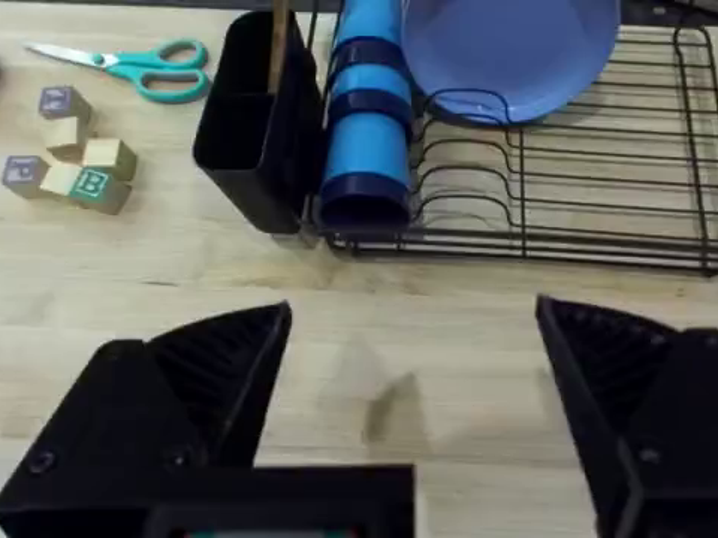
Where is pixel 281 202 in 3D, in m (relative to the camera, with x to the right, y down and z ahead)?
(-0.057, -0.050, 0.413)

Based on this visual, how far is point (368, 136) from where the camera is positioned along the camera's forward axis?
434mm

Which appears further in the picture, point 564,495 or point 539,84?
point 539,84

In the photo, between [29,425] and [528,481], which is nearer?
[528,481]

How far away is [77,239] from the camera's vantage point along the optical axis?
0.527m

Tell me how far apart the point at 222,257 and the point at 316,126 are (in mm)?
146

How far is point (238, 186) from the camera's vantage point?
0.389 meters

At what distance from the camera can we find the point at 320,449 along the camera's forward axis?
0.443 metres

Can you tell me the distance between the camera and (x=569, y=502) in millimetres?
411

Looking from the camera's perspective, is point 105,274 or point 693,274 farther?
point 105,274

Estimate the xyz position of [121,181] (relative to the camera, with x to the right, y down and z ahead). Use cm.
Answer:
(-22.1, -8.2, 53.3)

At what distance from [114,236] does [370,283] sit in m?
0.241

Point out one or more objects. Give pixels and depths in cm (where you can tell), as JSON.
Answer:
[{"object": "black utensil caddy", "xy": [258, 127]}, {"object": "rack", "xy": [596, 178], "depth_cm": 50.2}, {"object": "lilac plate", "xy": [521, 54], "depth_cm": 47.2}, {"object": "thin wooden stick", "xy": [280, 44], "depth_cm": 41.2}]

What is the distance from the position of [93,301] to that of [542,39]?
17.87 inches

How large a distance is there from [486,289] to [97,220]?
0.365 m

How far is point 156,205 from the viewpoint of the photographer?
1.747 feet

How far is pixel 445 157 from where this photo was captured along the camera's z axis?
0.522 m

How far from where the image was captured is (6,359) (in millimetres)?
492
